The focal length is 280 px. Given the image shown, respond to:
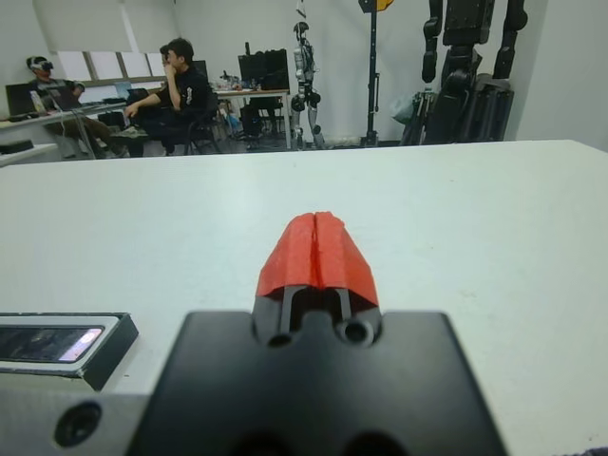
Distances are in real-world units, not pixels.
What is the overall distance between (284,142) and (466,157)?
341.2cm

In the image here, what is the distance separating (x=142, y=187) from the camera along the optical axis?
0.499 meters

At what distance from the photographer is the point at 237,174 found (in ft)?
1.778

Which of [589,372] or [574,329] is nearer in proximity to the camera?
[589,372]

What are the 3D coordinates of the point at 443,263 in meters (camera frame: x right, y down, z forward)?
(0.117, 0.016, 0.256)

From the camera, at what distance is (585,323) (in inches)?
7.40

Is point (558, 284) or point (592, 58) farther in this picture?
point (592, 58)

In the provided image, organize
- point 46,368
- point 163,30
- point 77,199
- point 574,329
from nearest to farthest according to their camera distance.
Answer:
point 46,368, point 574,329, point 77,199, point 163,30

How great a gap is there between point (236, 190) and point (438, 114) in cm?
176.0

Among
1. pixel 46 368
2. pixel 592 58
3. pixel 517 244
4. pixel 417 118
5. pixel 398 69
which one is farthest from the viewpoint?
pixel 398 69

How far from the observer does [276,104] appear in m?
3.675

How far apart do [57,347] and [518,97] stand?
280.9 centimetres

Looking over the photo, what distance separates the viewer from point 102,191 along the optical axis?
19.41 inches

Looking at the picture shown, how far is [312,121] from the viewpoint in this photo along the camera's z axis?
10.232 feet

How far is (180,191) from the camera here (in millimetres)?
473

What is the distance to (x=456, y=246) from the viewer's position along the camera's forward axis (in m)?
0.281

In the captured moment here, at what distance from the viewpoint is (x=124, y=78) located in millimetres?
3758

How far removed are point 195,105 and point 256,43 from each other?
5.018ft

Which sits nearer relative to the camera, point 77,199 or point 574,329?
point 574,329

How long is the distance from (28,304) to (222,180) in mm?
336

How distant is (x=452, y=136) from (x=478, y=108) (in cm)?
72.0

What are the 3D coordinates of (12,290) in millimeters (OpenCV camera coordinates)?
(-275, 41, 252)

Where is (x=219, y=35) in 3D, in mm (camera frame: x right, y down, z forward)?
(-1150, -2588, 3464)
